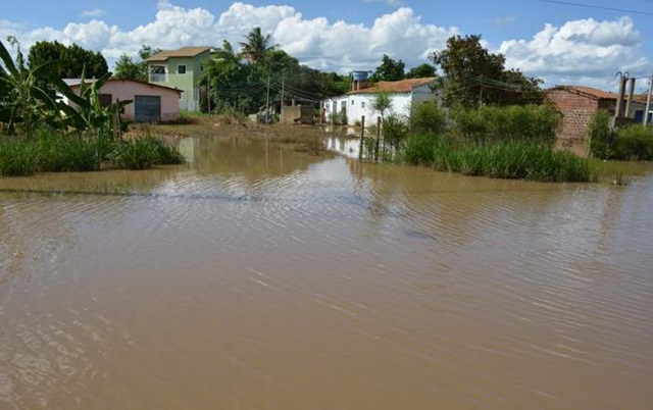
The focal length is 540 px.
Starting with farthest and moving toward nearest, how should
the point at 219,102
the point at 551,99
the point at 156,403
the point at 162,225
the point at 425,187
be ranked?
the point at 219,102
the point at 551,99
the point at 425,187
the point at 162,225
the point at 156,403

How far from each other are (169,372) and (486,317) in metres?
2.93

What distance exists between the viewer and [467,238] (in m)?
8.34

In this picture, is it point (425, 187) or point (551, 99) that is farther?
point (551, 99)

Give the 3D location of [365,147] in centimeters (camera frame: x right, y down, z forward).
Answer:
(144, -211, 1991)

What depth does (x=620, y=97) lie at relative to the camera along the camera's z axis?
24500mm

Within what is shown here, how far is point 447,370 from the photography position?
4125 mm

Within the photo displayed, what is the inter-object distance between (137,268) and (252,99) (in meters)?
41.6

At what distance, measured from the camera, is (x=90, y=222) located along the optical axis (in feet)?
27.2

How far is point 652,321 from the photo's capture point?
207 inches

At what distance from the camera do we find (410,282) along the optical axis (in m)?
6.11

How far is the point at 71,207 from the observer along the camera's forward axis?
9.34m

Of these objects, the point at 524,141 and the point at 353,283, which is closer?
the point at 353,283

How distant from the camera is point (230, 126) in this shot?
35.0 meters

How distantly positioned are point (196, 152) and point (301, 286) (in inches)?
605

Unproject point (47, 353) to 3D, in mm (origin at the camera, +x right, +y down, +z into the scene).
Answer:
(-2114, 1124, 4121)

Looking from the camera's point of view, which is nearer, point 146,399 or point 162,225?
point 146,399

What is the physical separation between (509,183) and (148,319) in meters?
12.1

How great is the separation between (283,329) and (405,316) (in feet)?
3.88

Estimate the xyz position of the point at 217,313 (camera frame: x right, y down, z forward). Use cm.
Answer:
(-100, 100, 499)

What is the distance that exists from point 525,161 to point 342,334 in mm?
12398

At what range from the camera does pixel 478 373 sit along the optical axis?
4.09m

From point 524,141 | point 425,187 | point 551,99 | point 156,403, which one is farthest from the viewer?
point 551,99
